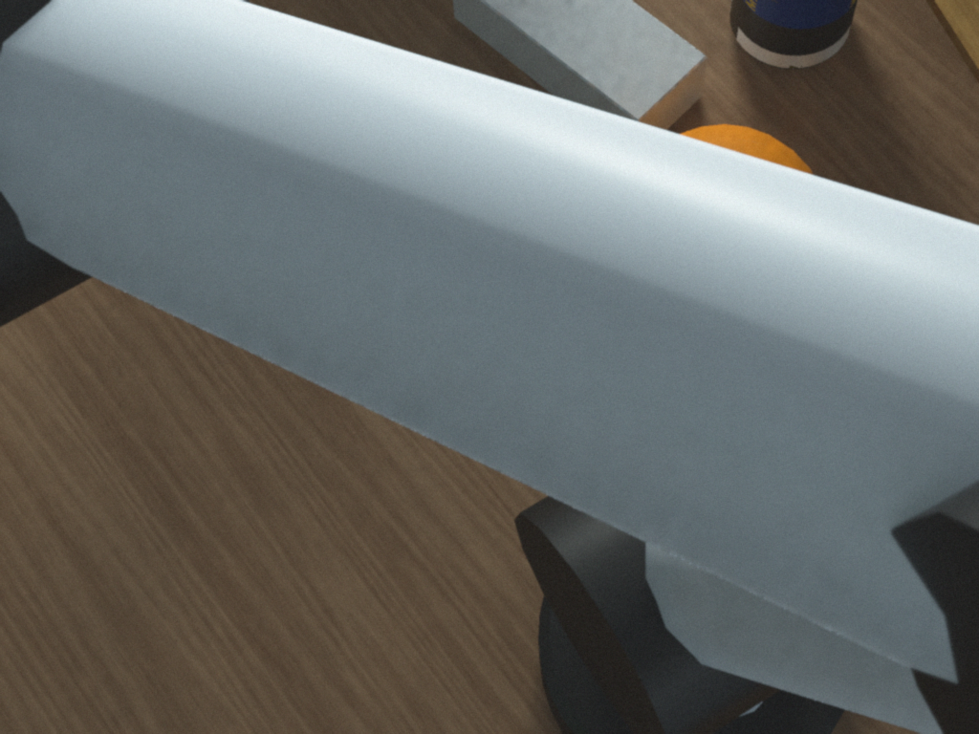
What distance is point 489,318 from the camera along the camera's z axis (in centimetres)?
27.8

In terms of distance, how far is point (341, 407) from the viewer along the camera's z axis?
695 mm

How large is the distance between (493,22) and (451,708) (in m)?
0.294

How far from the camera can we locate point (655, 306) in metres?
0.261

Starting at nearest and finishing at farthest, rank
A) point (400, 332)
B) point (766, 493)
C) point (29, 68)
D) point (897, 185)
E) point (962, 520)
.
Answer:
point (962, 520), point (766, 493), point (400, 332), point (29, 68), point (897, 185)

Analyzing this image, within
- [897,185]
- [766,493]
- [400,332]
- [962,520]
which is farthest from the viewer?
[897,185]

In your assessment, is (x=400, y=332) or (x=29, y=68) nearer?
(x=400, y=332)

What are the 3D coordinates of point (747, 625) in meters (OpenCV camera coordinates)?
(0.061, 0.061, 0.403)

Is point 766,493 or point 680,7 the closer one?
point 766,493

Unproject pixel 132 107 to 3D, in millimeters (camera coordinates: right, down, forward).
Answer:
(-69, -50, 333)

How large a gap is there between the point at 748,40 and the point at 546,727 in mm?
308

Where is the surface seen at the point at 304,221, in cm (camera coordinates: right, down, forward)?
(-3.3, -2.6, 30.4)

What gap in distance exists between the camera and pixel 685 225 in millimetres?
266

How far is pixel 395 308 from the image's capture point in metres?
0.292

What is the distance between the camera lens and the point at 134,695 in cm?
65.1

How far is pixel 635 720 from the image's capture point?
1.741ft

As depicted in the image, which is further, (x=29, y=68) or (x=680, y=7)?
(x=680, y=7)

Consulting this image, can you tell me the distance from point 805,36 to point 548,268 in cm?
48.3

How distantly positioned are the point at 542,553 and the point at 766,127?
287 mm

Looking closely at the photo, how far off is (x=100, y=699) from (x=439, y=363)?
409mm

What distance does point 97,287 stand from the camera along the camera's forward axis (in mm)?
722

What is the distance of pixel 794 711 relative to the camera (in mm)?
603

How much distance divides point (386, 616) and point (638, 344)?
415 millimetres
